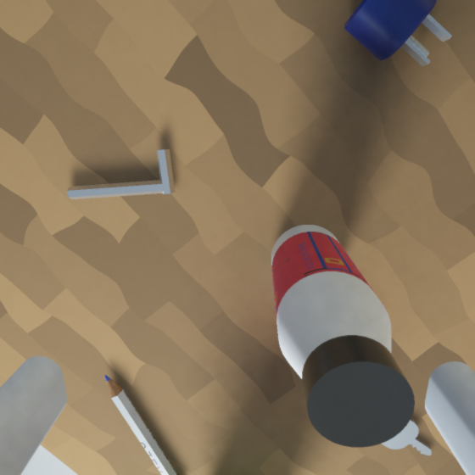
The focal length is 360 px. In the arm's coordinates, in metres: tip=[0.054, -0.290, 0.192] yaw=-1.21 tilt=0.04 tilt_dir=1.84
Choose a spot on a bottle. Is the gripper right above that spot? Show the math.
Bottle: at (338, 340)
Where the gripper would land: (252, 237)
Error right in the image: about 0.027 m
Error up in the image: about 0.001 m
Image right, in the arm's axes = (cos(yaw), sin(yaw)) = (cos(-1.21), sin(-1.21)) = (0.353, -0.936)
Image up, in the arm's axes = (-sin(yaw), cos(yaw)) = (0.936, 0.353)
Move = error right * image right + error up * image up = 0.027 * (0.353, -0.936) + 0.001 * (0.936, 0.353) = (0.010, -0.025) m
Goal = tip + move = (0.054, -0.290) + (0.010, -0.025) = (0.064, -0.315) m
Distance to move = sqrt(0.010^2 + (-0.025)^2) = 0.027 m
Lined up (within 0.02 m)? 0.027 >= 0.02, so no
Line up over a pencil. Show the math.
Pencil: at (139, 428)
Where the gripper would land: (252, 237)
Error right in the image: about -0.078 m
Error up in the image: about -0.141 m
Image right, in the arm's axes = (cos(yaw), sin(yaw)) = (cos(-1.21), sin(-1.21)) = (0.353, -0.936)
Image up, in the arm's axes = (-sin(yaw), cos(yaw)) = (0.936, 0.353)
Move = error right * image right + error up * image up = -0.078 * (0.353, -0.936) + (-0.141) * (0.936, 0.353) = (-0.160, 0.023) m
Goal = tip + move = (0.054, -0.290) + (-0.160, 0.023) = (-0.106, -0.267) m
Distance to move = sqrt((-0.160)^2 + 0.023^2) = 0.162 m
Lined up before moving (within 0.02 m)? 0.162 >= 0.02, so no
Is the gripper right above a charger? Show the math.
Charger: at (393, 27)
Where the gripper would land: (252, 237)
Error right in the image: about 0.060 m
Error up in the image: about 0.105 m
Image right, in the arm's axes = (cos(yaw), sin(yaw)) = (cos(-1.21), sin(-1.21)) = (0.353, -0.936)
Image up, in the arm's axes = (-sin(yaw), cos(yaw)) = (0.936, 0.353)
Move = error right * image right + error up * image up = 0.060 * (0.353, -0.936) + 0.105 * (0.936, 0.353) = (0.119, -0.019) m
Goal = tip + move = (0.054, -0.290) + (0.119, -0.019) = (0.173, -0.309) m
Distance to move = sqrt(0.119^2 + (-0.019)^2) = 0.121 m
Lined up (within 0.02 m)? 0.121 >= 0.02, so no
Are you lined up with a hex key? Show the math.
Hex key: at (133, 187)
Where the gripper would land: (252, 237)
Error right in the image: about -0.067 m
Error up in the image: about 0.031 m
Image right, in the arm's axes = (cos(yaw), sin(yaw)) = (cos(-1.21), sin(-1.21)) = (0.353, -0.936)
Image up, in the arm's axes = (-sin(yaw), cos(yaw)) = (0.936, 0.353)
Move = error right * image right + error up * image up = -0.067 * (0.353, -0.936) + 0.031 * (0.936, 0.353) = (0.005, 0.074) m
Goal = tip + move = (0.054, -0.290) + (0.005, 0.074) = (0.059, -0.216) m
Distance to move = sqrt(0.005^2 + 0.074^2) = 0.074 m
Lined up (within 0.02 m)? 0.074 >= 0.02, so no
